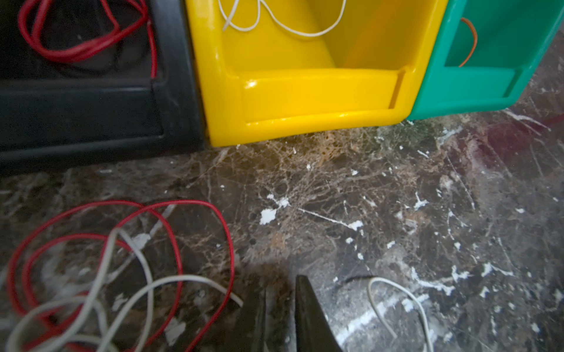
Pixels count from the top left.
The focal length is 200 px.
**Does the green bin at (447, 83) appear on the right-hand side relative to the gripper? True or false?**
true

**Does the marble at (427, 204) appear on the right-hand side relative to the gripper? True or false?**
true

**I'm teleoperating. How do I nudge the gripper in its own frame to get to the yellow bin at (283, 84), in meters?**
0.001 m right, 0.082 m up, 0.034 m forward

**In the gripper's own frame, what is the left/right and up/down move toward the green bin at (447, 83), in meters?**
0.105 m right, 0.080 m up

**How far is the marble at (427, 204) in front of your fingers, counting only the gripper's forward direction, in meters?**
0.057 m

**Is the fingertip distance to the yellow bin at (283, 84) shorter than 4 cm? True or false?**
false

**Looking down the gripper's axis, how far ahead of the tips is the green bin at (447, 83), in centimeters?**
7.2 cm

